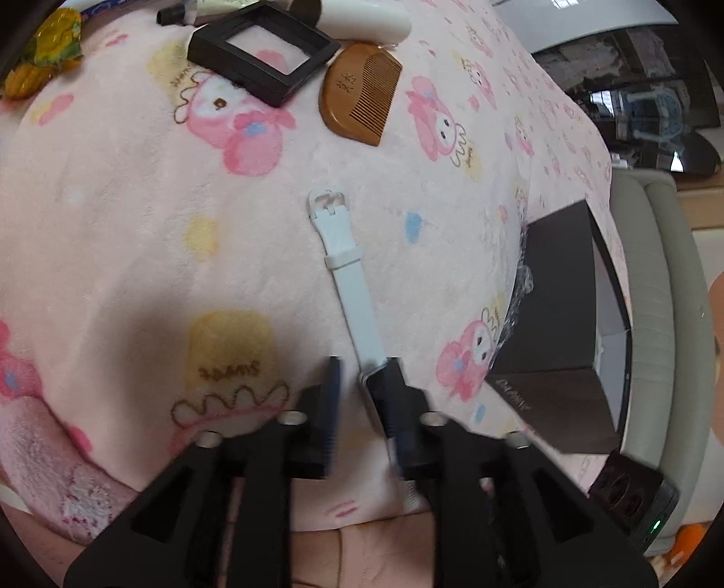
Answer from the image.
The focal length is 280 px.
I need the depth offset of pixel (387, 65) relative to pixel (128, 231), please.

The depth of pixel (387, 65) exceeds that of pixel (128, 231) by 0.089 m.

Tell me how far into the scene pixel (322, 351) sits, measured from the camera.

The distance between the camera and pixel (322, 351) comes out to 0.123 m.

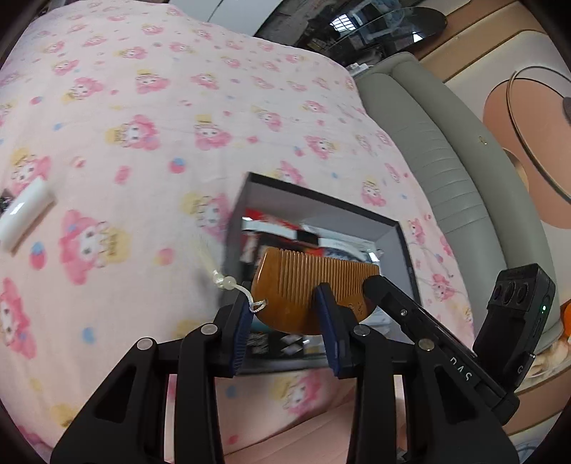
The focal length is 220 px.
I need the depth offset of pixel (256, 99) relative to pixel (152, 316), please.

The depth of pixel (256, 99) exceeds that of pixel (152, 316) by 0.321 m.

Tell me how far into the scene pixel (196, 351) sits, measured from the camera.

The distance between the camera and pixel (196, 351) comes out to 0.063 m.

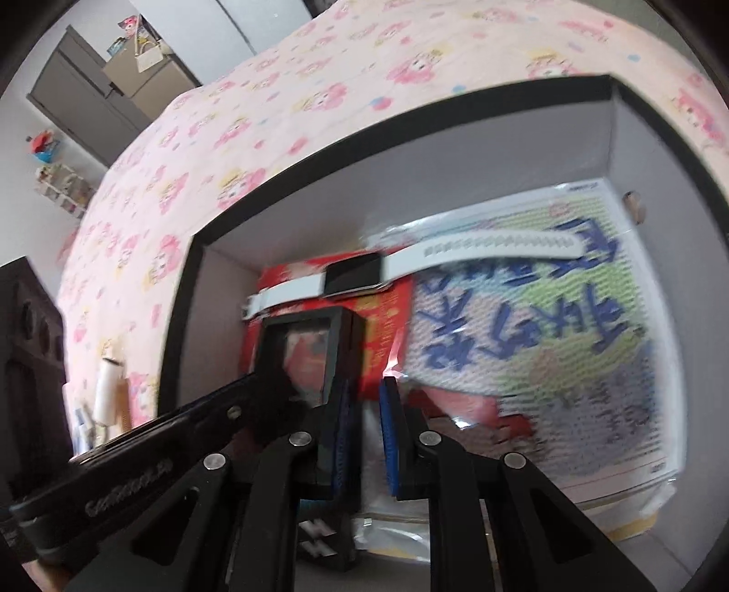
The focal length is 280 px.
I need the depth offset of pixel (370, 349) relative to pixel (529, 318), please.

The depth of pixel (370, 349) exceeds that of pixel (529, 318) by 0.034 m.

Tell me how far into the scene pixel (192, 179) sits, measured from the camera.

The distance between the camera and pixel (192, 179) comes out to 0.382 m.

